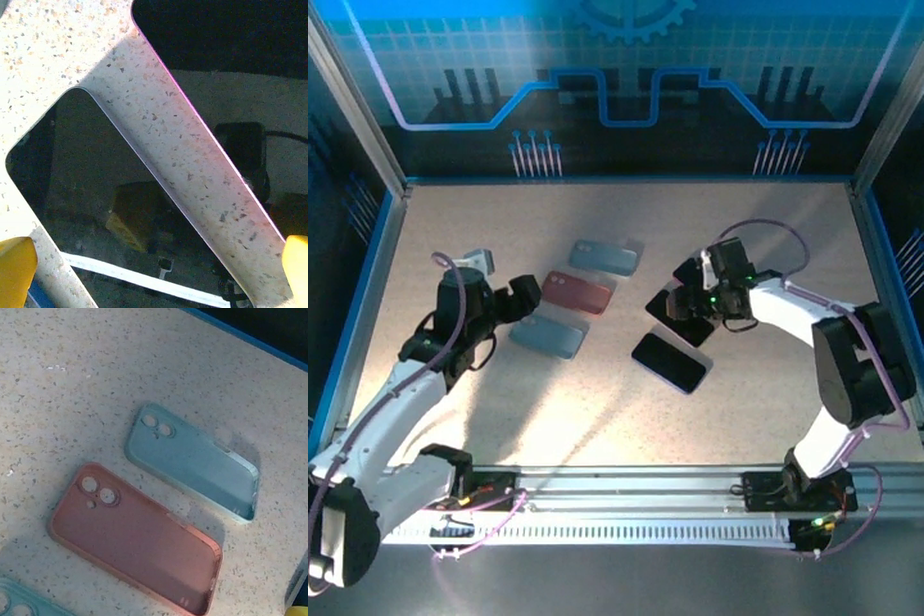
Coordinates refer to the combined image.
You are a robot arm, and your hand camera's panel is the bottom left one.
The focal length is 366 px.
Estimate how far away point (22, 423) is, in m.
0.301
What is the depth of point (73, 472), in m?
0.304
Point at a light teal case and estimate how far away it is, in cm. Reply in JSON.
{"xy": [192, 462], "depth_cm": 36.5}
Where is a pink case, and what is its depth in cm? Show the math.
Position in the image: (136, 539)
Edges: (64, 494), (214, 587)
Apparent size = sqrt((214 - 64)^2 + (587 - 494)^2) = 176 px
True size: about 15.1 cm
Distance = focal length * true size / apparent size = 366 * 15.1 / 176 = 31.4 cm
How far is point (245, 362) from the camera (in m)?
0.494
